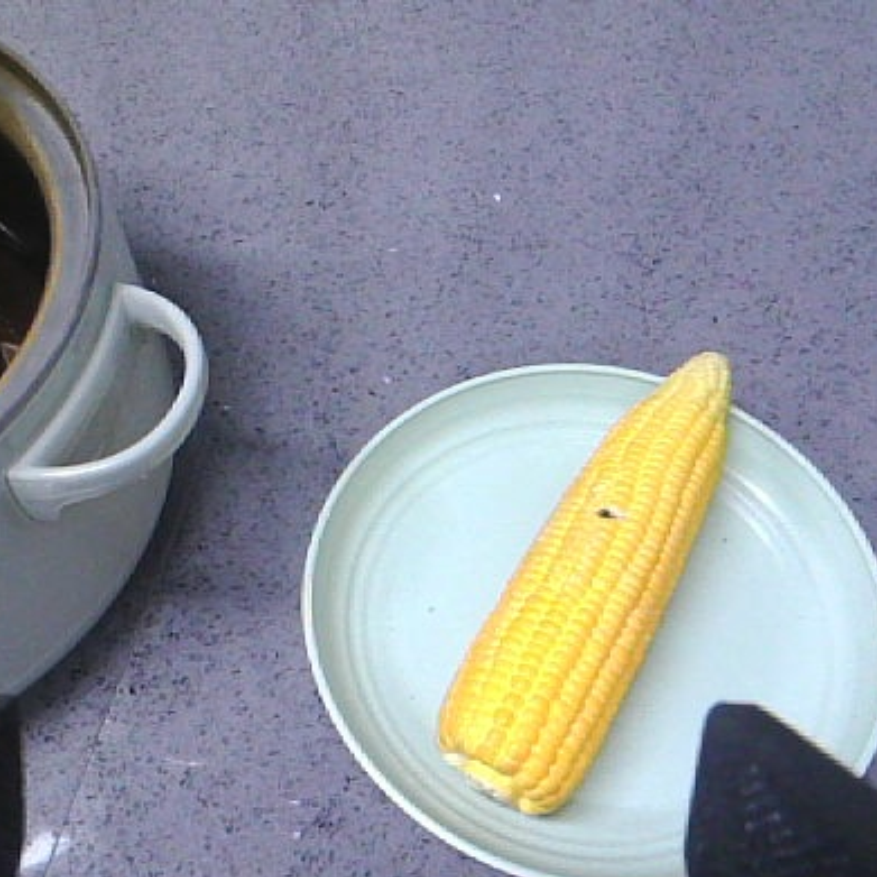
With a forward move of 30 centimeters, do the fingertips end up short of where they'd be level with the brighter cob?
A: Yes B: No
B: No
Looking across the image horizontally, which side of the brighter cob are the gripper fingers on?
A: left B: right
A: left
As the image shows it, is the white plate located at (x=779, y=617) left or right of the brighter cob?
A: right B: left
A: right
